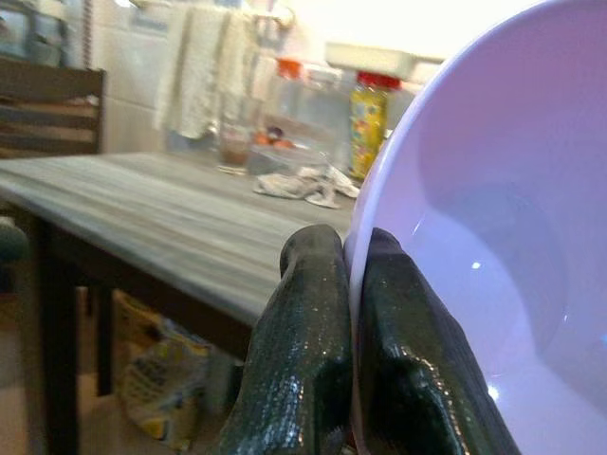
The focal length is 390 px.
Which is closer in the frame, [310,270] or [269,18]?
[310,270]

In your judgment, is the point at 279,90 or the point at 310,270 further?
the point at 279,90

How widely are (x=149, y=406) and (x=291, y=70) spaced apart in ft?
2.929

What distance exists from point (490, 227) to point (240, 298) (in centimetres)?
26.3

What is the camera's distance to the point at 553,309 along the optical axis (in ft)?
0.445

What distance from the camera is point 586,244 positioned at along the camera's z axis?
131 millimetres

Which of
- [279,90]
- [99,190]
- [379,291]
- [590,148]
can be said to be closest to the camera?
[379,291]

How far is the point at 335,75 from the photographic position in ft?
2.861

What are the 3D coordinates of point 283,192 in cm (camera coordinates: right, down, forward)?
(-3.3, -4.9, 66.9)

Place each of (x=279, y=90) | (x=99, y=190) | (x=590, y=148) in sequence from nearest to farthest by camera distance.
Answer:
(x=590, y=148)
(x=99, y=190)
(x=279, y=90)

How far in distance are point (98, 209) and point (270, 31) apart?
0.683 meters

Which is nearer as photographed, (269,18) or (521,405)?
(521,405)

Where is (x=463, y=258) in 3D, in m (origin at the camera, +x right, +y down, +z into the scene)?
(0.053, 0.012, 0.126)

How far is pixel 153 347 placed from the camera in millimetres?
977

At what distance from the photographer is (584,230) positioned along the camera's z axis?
5.15 inches

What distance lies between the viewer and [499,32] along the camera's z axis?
7.4cm

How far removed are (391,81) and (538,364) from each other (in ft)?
2.472

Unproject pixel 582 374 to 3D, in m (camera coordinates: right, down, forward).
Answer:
(0.096, 0.053, 0.130)

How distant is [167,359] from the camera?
0.948 metres

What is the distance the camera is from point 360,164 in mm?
857

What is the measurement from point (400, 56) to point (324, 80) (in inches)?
7.98

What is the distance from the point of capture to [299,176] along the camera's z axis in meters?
0.732
